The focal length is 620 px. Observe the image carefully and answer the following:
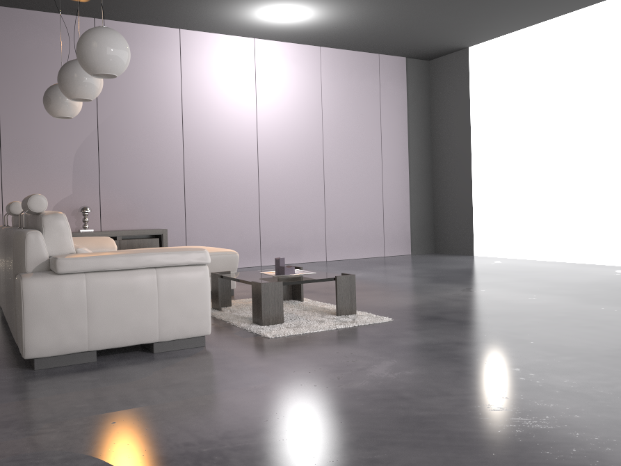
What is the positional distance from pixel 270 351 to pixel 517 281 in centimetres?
336

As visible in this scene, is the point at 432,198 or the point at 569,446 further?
the point at 432,198

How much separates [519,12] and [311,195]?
137 inches

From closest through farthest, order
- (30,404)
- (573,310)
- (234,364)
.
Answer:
(30,404)
(234,364)
(573,310)

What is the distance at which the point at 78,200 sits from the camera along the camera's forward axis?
7.04 meters

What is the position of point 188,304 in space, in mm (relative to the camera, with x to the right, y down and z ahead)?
(-647, 382, 3309)

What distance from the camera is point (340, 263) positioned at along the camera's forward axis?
818 centimetres

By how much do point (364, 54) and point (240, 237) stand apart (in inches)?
129

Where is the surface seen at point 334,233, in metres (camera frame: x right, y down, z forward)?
(0.33, 0.00, 8.68)

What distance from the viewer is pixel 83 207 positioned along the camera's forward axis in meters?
6.82

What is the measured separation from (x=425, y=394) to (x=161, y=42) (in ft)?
20.5

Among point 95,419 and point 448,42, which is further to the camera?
point 448,42

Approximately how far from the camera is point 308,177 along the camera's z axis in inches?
333

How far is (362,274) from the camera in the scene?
6.81 metres

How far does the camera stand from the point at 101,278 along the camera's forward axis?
3101mm

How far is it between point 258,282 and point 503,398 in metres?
1.94

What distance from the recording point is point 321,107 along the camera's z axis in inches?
337

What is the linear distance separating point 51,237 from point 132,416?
1.34 meters

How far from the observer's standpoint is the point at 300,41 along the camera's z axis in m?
8.23

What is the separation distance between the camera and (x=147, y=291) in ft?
10.5

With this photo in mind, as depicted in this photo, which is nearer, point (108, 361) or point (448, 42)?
point (108, 361)

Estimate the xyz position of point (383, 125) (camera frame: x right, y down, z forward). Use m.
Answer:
(1.08, -1.59, 9.06)

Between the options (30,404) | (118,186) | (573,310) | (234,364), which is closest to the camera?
(30,404)
